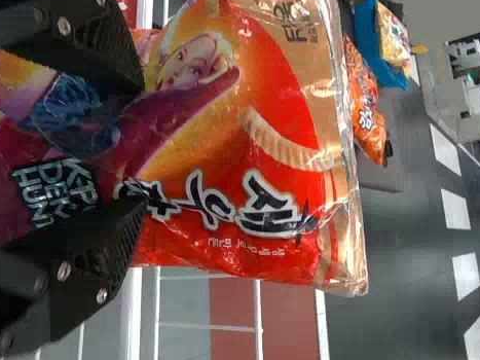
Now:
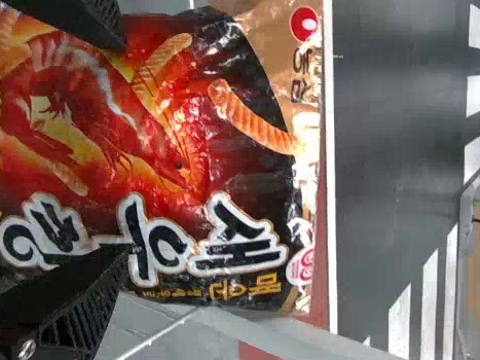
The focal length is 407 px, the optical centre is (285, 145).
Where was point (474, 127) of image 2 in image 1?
[468, 309]
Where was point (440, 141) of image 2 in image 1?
[437, 331]
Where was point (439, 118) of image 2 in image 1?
[432, 305]
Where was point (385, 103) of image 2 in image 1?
[376, 295]
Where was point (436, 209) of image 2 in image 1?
out of view
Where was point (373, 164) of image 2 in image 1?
out of view
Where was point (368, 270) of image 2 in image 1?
out of view
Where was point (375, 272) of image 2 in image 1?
out of view
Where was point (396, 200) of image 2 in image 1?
out of view
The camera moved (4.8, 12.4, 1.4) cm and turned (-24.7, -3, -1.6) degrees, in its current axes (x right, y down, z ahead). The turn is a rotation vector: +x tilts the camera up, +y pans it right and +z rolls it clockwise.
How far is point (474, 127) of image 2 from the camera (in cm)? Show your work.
In image 1: (468, 309)
Lens distortion: small
Without the rotation = (468, 309) rotated by (24.7, 3, 1.6) degrees = (477, 132)
Disparity in y = 132 − 127 = 5 px, too small to triangulate
Depth by eye ≈ 553.4 cm
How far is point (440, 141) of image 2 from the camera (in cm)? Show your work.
In image 1: (437, 331)
Lens distortion: small
Without the rotation = (437, 331) rotated by (24.7, 3, 1.6) degrees = (444, 150)
Disparity in y = 150 − 141 = 9 px, too small to triangulate
Depth by eye ≈ 435.4 cm
